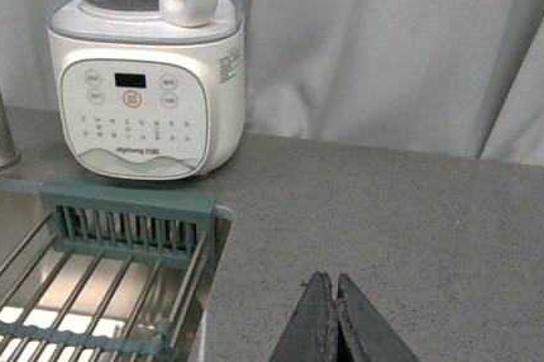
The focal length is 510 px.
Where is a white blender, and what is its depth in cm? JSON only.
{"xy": [146, 47], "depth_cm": 47.0}
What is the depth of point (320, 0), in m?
0.617
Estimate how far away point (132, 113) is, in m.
0.495
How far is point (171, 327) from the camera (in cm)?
42.7
